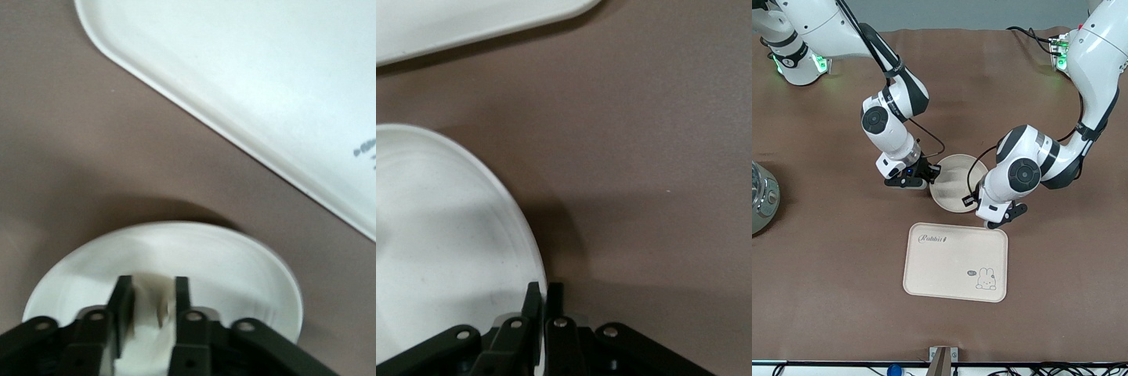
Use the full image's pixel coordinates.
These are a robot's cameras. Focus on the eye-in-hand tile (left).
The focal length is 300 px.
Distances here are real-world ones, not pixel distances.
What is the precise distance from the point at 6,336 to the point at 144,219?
0.107 m

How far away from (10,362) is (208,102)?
0.145 meters

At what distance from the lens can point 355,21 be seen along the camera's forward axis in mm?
163

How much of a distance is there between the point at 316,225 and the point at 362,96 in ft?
0.290

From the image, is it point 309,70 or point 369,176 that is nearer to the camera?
point 309,70

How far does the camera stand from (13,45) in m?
0.148

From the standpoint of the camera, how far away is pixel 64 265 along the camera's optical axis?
0.163m

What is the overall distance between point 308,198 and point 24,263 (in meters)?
0.196

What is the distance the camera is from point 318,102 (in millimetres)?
178

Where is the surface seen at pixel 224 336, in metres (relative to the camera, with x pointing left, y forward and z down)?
(-0.014, 0.113, 0.055)

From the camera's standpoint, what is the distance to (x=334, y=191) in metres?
0.203

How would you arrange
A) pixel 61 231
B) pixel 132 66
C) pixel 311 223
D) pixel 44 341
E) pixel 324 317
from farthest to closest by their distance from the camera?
pixel 324 317 → pixel 311 223 → pixel 61 231 → pixel 132 66 → pixel 44 341

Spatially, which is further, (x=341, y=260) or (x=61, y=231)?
(x=341, y=260)

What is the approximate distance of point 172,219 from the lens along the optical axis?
0.199 metres

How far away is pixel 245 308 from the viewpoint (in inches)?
8.03

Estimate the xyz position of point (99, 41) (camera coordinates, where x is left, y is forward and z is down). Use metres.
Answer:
(0.044, 0.150, -0.073)

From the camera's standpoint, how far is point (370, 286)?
246mm

